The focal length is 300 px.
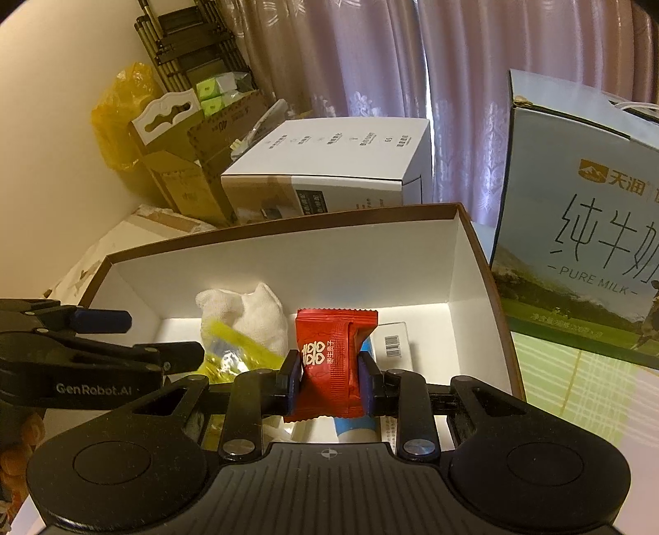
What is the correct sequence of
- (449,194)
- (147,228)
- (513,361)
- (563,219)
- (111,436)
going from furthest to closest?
1. (449,194)
2. (147,228)
3. (563,219)
4. (513,361)
5. (111,436)

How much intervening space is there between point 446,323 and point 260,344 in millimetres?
167

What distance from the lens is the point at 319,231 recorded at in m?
0.227

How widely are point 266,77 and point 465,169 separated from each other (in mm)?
1079

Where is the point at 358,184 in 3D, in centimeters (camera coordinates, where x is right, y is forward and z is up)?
(2.2, 22.0, 7.5)

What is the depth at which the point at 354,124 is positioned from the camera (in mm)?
286

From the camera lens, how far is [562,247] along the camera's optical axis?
0.527 ft

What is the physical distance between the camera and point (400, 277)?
0.846 ft

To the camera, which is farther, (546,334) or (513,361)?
(546,334)

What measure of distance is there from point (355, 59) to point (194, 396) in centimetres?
134.1

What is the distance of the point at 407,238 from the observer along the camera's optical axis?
0.737ft

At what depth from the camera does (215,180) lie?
2.901 feet

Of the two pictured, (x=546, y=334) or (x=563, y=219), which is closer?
(x=563, y=219)

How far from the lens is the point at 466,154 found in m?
1.069

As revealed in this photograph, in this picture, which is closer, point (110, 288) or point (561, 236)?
point (561, 236)

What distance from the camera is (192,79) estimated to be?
114.6cm

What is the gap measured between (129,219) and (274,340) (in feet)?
4.546

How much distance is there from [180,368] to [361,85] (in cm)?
130.6

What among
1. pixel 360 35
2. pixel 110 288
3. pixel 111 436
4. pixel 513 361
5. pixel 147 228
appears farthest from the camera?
pixel 147 228

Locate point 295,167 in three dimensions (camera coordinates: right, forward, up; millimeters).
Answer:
(-29, 250, 101)

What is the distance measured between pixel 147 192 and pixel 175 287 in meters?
1.344

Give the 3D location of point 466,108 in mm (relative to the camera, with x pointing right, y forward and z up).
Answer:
(512, 928, 662)

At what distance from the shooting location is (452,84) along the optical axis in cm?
87.9
